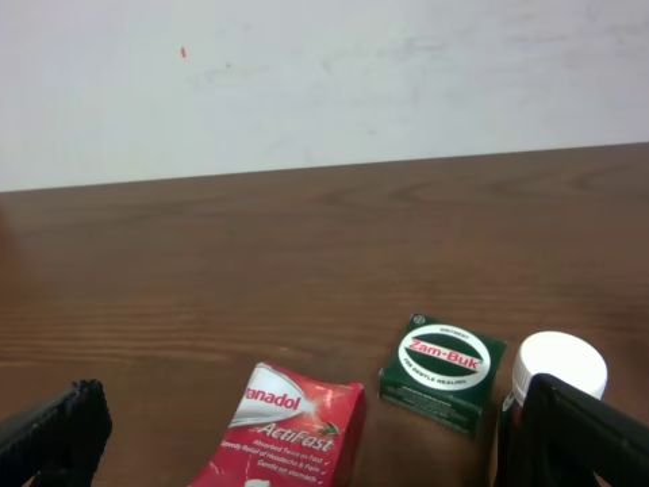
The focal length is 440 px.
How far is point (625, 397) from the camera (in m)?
0.265
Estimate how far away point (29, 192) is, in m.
0.675
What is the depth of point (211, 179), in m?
0.630
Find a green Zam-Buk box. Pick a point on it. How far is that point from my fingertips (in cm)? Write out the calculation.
Where the fingertips would meet: at (298, 399), depth ≈ 9.5 cm
Green Zam-Buk box: at (438, 374), depth ≈ 26.6 cm
Forward = object depth - fingertip depth = 26.6 - 9.5 = 17.1 cm
Right of the fingertips ≈ 8.3 cm
Down from the fingertips ≈ 4.5 cm
Distance = √(forward² + right² + down²) = √(17.1² + 8.3² + 4.5²) = 19.5 cm
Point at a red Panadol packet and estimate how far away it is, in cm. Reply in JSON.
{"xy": [294, 432], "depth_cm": 23.2}
